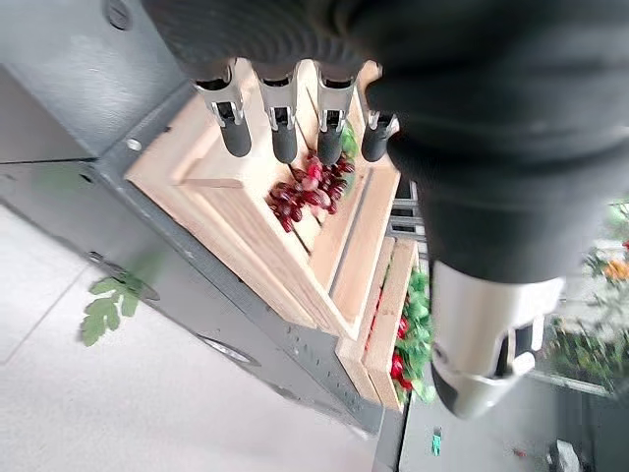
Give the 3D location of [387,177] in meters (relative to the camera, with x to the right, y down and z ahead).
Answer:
(0.146, -0.166, 0.676)

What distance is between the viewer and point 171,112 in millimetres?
316

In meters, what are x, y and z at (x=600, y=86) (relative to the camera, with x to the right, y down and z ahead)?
(0.043, -0.026, 0.047)

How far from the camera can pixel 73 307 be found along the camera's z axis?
2.128 ft

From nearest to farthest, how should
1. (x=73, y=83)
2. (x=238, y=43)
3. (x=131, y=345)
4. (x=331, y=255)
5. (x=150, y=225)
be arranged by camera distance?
(x=238, y=43)
(x=73, y=83)
(x=150, y=225)
(x=331, y=255)
(x=131, y=345)

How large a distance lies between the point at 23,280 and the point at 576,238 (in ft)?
2.558

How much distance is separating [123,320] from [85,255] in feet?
0.613

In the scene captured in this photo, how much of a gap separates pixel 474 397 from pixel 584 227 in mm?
61

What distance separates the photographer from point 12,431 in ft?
1.879

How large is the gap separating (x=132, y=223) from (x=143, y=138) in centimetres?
10.3

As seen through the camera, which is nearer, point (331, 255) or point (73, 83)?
point (73, 83)

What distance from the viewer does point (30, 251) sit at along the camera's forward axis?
56.9cm

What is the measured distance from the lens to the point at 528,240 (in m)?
0.064

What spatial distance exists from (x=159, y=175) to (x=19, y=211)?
0.472 m

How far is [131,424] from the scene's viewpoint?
80.2 cm

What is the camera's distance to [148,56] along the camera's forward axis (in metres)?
0.291

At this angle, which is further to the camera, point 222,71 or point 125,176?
point 125,176

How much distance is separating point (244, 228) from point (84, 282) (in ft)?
1.878

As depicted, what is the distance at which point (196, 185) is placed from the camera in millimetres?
264

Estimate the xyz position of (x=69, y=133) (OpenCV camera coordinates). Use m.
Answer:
(-0.202, -0.096, 0.249)

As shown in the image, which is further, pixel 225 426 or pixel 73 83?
pixel 225 426

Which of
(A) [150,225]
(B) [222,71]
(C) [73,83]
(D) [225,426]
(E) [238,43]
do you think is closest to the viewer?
(E) [238,43]

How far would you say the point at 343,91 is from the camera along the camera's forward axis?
0.453 feet
